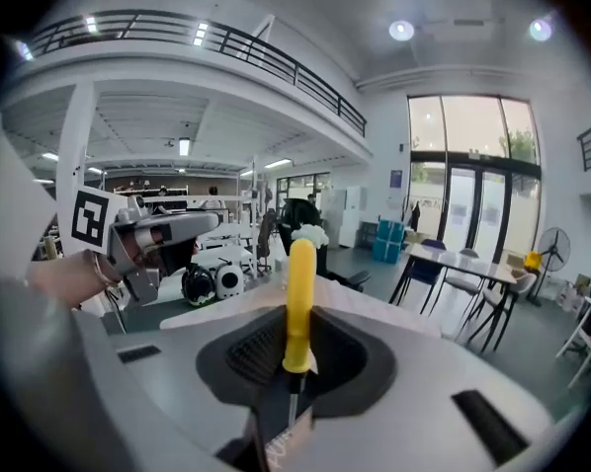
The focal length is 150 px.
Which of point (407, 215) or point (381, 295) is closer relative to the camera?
point (381, 295)

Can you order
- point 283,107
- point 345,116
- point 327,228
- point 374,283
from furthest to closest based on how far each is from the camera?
point 327,228, point 345,116, point 374,283, point 283,107

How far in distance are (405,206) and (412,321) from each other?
3.73 meters

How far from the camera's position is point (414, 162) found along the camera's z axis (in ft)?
9.57

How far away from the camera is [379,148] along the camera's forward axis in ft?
10.94

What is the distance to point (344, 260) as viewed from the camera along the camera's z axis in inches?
124.62

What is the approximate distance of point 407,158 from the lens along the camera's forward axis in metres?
2.90

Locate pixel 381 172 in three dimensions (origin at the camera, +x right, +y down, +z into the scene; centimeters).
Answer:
(228.9, -170.3, 343.6)

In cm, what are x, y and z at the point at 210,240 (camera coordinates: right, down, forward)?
(-136.6, 7.3, 222.4)

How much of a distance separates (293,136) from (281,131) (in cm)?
33.9

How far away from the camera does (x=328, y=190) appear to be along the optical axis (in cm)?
439.3

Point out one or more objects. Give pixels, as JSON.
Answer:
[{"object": "handle", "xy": [301, 296]}]

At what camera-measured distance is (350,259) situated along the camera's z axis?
3.20 metres

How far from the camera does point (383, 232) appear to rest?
2.94m

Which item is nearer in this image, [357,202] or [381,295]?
[381,295]

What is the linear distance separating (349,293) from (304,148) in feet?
13.27

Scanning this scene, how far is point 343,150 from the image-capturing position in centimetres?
289.5

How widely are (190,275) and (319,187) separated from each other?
190.68 inches
